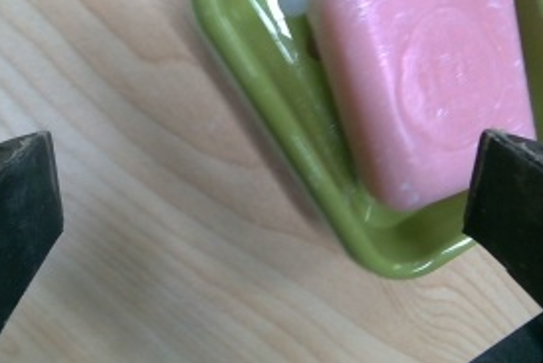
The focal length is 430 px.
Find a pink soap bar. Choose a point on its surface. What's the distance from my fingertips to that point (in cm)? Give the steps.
Where the fingertips would meet: pixel (273, 159), depth ≈ 11.2 cm
Pink soap bar: pixel (413, 20), depth ≈ 12.0 cm
Forward = object depth - fingertip depth = 12.0 - 11.2 = 0.8 cm
Right of the fingertips ≈ 4.0 cm
Down from the fingertips ≈ -3.8 cm
Distance = √(forward² + right² + down²) = √(0.8² + 4.0² + (-3.8)²) = 5.6 cm
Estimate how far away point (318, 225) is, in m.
0.176
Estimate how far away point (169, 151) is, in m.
0.161
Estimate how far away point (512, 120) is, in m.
0.132
